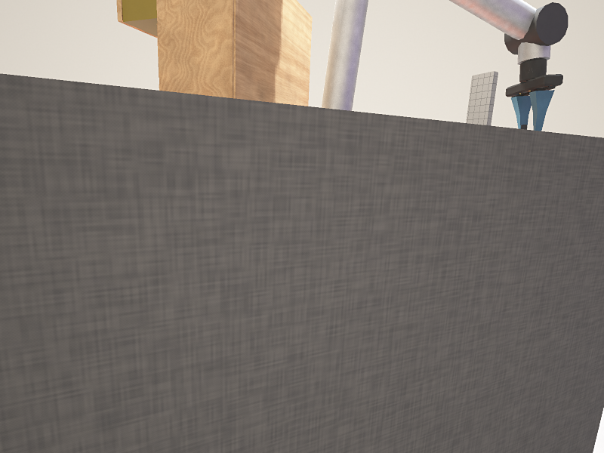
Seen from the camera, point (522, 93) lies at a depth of 0.913 m.
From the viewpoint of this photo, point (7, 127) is 0.272 m away.
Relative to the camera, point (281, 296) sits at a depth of 0.405 m.
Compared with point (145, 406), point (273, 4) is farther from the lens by 0.362 m.
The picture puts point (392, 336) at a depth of 0.493 m.
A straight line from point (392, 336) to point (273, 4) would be 0.670 m long.
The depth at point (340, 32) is 0.732 m.
